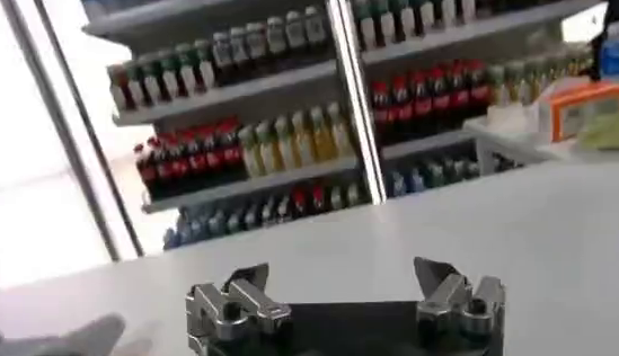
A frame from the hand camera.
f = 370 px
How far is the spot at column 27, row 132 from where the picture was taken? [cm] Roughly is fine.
The depth is 222 cm.
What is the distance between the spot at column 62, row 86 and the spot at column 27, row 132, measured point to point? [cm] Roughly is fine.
Just about 36 cm.
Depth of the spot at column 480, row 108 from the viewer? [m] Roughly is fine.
1.36 m or so.
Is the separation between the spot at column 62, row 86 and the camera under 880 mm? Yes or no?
No
